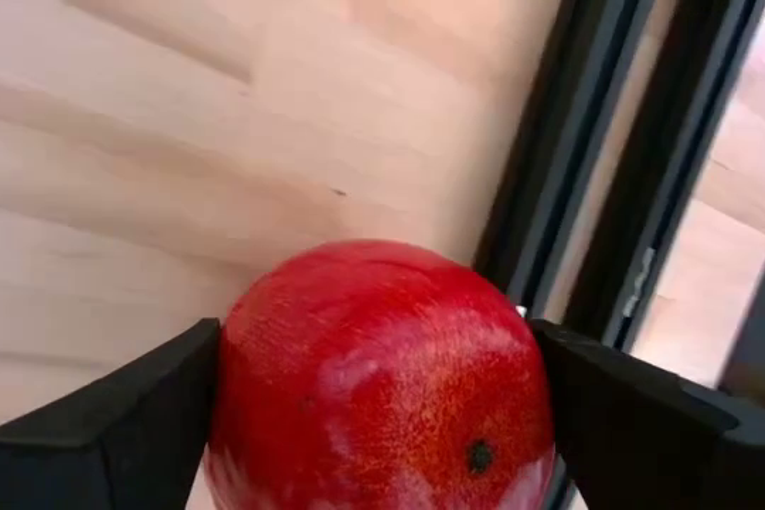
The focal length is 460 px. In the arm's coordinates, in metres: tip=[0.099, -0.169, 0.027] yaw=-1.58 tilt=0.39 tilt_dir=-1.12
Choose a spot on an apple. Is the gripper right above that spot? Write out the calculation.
Apple: at (374, 376)
Going straight down, the gripper lands at: (380, 337)
Error right in the picture ≈ -0.015 m
Error up in the picture ≈ 0.006 m (measured in the arm's xy plane; from this camera angle, the point appears below the landing spot)
Picture right, in the arm's axes = (cos(yaw), sin(yaw)) = (cos(-1.58), sin(-1.58)) = (-0.009, -1.000)
Picture up, in the arm's axes = (-sin(yaw), cos(yaw)) = (1.000, -0.009)
Move = error right × picture right + error up × picture up = -0.015 × (-0.009, -1.000) + 0.006 × (1.000, -0.009) = (0.006, 0.015) m
Goal = tip + move = (0.099, -0.169) + (0.006, 0.015) = (0.105, -0.154) m
Distance to move = √(0.006² + 0.015²) = 0.016 m
Lined up (within 0.02 m)? 0.016 < 0.02, so yes
